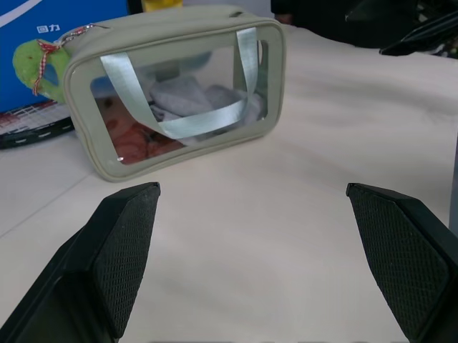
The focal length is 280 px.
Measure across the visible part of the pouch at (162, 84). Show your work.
Actual span: about 24.5 cm
Endpoints: (72, 114), (284, 45)
Span in the image = sqrt((284 - 72)^2 + (114 - 45)^2) = 223 px
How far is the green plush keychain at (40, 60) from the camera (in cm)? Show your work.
Actual span: about 5.4 cm
Endpoints: (36, 95), (43, 41)
Span in the image = sqrt((43 - 36)^2 + (95 - 41)^2) = 54 px
Depth = focal length * actual span / span in the image = 280 * 5.4 / 54 = 28.0 cm
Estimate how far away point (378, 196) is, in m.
0.083
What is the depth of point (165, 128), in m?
0.309
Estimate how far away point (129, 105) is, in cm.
28.1
